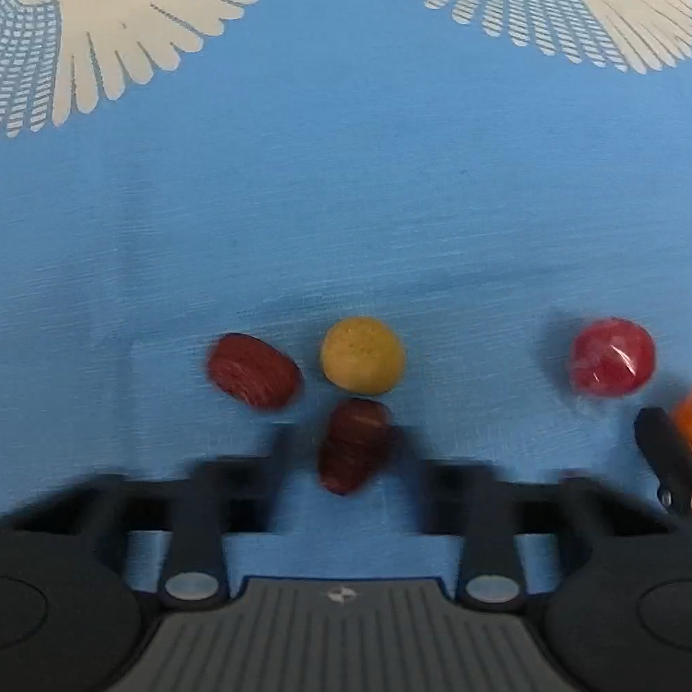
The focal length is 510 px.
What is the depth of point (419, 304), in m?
0.18
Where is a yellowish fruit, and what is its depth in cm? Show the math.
Position in the image: (361, 352)
Edges: (320, 356), (405, 356)
Span in the image = 405 - 320 = 85 px
True span ≈ 2.7 cm
Distance from the camera = focal length * true span / span in the image = 510 * 2.7 / 85 = 16.2 cm
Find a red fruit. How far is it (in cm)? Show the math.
Position in the image: (247, 368)
Edges: (212, 349), (295, 396)
Span in the image = sqrt((295 - 212)^2 + (396 - 349)^2) = 95 px
True span ≈ 3.2 cm
Distance from the camera = focal length * true span / span in the image = 510 * 3.2 / 95 = 17.2 cm
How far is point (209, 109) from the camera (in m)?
0.20
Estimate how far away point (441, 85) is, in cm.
21.4
